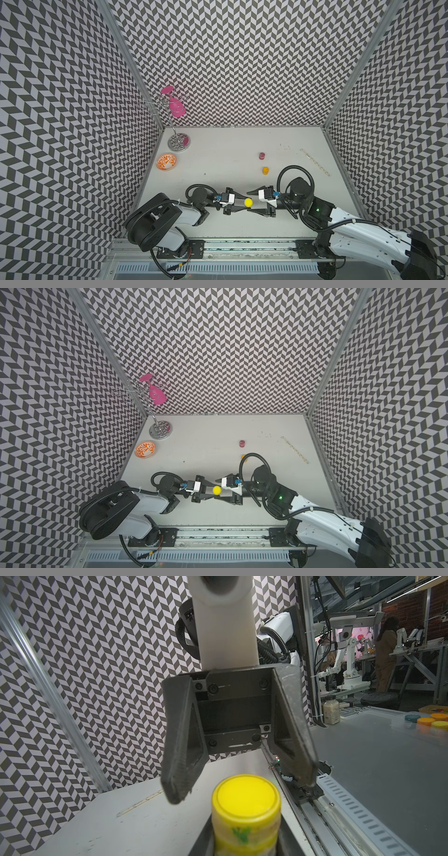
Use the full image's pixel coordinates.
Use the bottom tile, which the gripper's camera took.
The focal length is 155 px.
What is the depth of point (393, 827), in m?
0.26
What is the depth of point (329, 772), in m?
0.41
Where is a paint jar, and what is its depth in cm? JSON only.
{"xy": [244, 838], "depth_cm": 6.2}
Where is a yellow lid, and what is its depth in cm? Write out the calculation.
Position in the image: (245, 797)
Endpoints: (212, 799), (280, 799)
Apparent span = 280 − 212 = 68 px
Real span ≈ 3.1 cm
Depth = focal length × real span ÷ apparent span = 155 × 3.1 ÷ 68 = 7.1 cm
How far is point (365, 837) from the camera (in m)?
0.26
